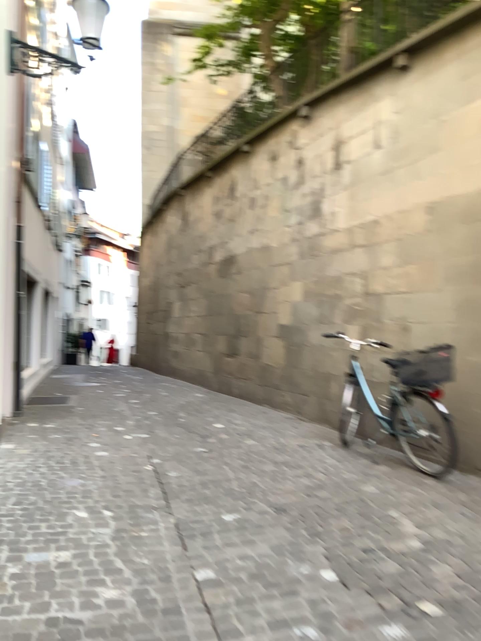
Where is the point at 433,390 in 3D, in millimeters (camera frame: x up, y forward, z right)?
(-620, 4273, 1557)

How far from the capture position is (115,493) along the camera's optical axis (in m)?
3.89

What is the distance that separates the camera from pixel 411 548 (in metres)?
3.00

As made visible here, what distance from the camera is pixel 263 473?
4.44 meters

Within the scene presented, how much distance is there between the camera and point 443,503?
371cm

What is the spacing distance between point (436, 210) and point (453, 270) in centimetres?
61

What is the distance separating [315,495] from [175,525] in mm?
1098

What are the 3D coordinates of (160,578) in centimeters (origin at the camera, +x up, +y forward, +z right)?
(-132, 266, -39)

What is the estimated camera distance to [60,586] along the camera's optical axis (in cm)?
251

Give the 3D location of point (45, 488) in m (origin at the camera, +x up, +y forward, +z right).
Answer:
(-1.27, 3.87, -1.41)

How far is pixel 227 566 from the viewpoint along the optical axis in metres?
2.81

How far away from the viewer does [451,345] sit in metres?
4.57

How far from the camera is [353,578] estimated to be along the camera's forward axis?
2.66m

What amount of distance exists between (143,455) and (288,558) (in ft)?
7.71

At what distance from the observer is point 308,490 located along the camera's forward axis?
399cm

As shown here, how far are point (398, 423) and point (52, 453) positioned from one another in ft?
10.1
